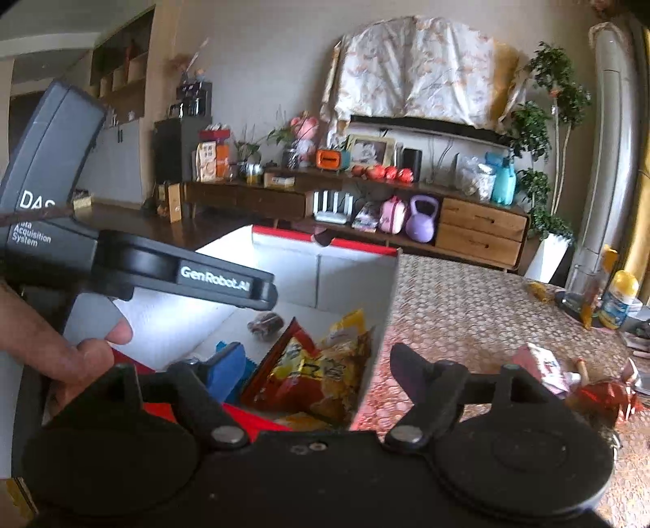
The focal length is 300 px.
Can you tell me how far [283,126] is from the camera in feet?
6.640

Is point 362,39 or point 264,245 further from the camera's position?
point 362,39

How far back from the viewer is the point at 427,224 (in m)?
1.580

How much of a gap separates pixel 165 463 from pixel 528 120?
5.740ft

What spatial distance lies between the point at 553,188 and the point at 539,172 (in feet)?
0.403

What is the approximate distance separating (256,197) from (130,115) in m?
1.998

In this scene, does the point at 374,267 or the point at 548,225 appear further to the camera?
the point at 548,225

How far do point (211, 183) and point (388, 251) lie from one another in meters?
2.090

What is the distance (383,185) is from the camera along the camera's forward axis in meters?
1.629

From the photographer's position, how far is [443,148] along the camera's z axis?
165.9 centimetres

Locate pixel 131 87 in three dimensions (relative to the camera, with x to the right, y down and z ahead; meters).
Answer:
(-1.977, -1.981, 2.239)

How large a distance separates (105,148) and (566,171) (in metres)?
4.189

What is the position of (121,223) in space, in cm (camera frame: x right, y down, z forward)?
(-177.8, -48.6, 226.6)

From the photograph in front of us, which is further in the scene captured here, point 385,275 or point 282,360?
point 385,275

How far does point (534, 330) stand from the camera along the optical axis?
386 mm

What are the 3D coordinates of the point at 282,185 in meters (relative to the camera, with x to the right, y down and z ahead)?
(-0.246, -0.607, 1.931)

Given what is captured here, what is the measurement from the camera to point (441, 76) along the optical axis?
1.338 m

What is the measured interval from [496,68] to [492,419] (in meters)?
1.929

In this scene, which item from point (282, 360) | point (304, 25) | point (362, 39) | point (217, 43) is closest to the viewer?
point (282, 360)

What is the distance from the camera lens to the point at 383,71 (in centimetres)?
152.0

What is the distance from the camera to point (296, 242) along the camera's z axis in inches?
15.08

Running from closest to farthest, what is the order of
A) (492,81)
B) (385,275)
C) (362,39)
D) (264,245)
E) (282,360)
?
(282,360)
(385,275)
(264,245)
(492,81)
(362,39)

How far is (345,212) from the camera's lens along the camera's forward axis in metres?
1.903
